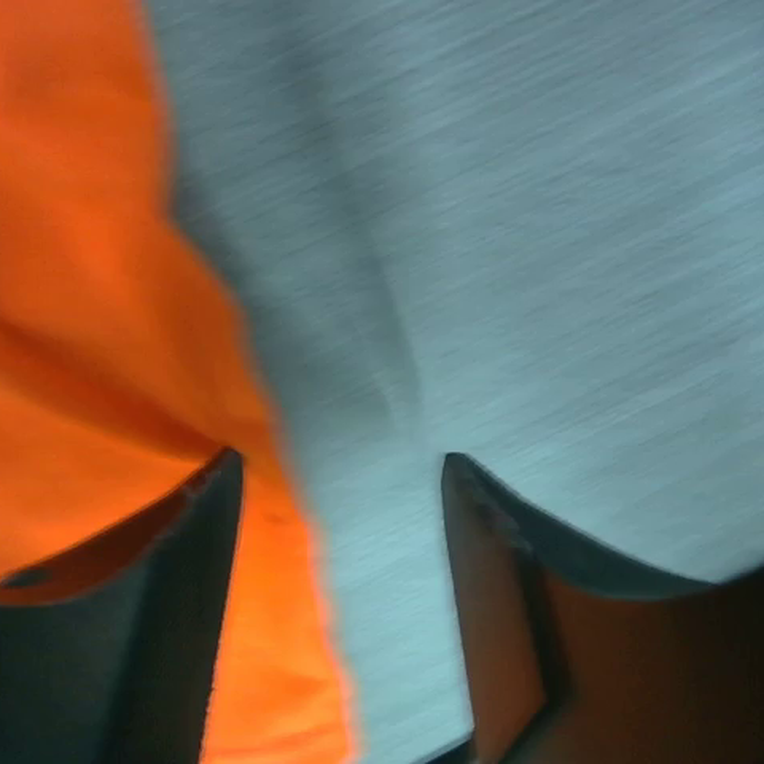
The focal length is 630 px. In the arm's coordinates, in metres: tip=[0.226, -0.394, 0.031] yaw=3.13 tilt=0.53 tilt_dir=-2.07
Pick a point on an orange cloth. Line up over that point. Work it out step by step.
Orange cloth: pixel (48, 366)
Spot straight below the gripper: (329, 430)
Offset right in the image ≈ -0.063 m
Offset up in the image ≈ 0.025 m
Image right, in the arm's axes = (cos(yaw), sin(yaw)) = (cos(3.13), sin(3.13)) = (-1.000, 0.012)
Image up, in the arm's axes = (-sin(yaw), cos(yaw)) = (-0.012, -1.000)
Move = offset right * image right + offset up * image up = -0.063 * (-1.000, 0.012) + 0.025 * (-0.012, -1.000) = (0.063, -0.026) m
New position = tip + move = (0.226, -0.394) + (0.063, -0.026) = (0.289, -0.420) m
Distance to move = sqrt(0.063^2 + (-0.026)^2) = 0.068 m
Lined up before moving (within 0.02 m)? 0.068 >= 0.02, so no
